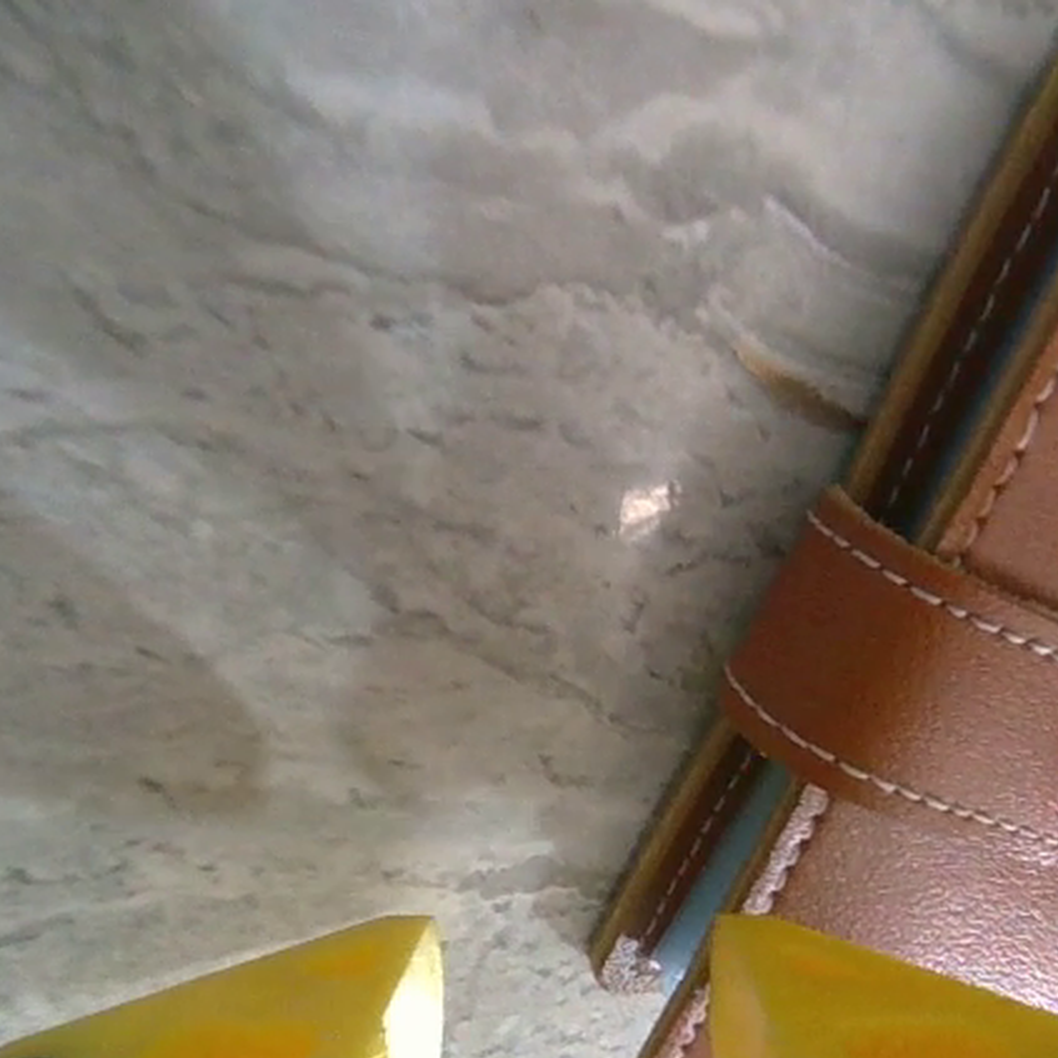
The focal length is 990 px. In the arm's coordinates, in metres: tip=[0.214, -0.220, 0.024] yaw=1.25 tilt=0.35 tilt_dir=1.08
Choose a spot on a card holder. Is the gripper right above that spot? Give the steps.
Card holder: pixel (1036, 681)
Where the gripper would land: (531, 872)
Offset right in the picture ~ 0.036 m
Offset up in the picture ~ 0.031 m
Picture right, in the arm's axes = (cos(yaw), sin(yaw)) = (cos(1.25), sin(1.25)) = (0.315, 0.949)
Picture up, in the arm's axes = (-sin(yaw), cos(yaw)) = (-0.949, 0.315)
Move = offset right * picture right + offset up * picture up = 0.036 * (0.315, 0.949) + 0.031 * (-0.949, 0.315) = (-0.018, 0.044) m
Goal = tip + move = (0.214, -0.220) + (-0.018, 0.044) = (0.196, -0.176) m
Distance to move = sqrt((-0.018)**2 + 0.044**2) = 0.048 m
Lined up (within 0.02 m)? 0.048 >= 0.02, so no
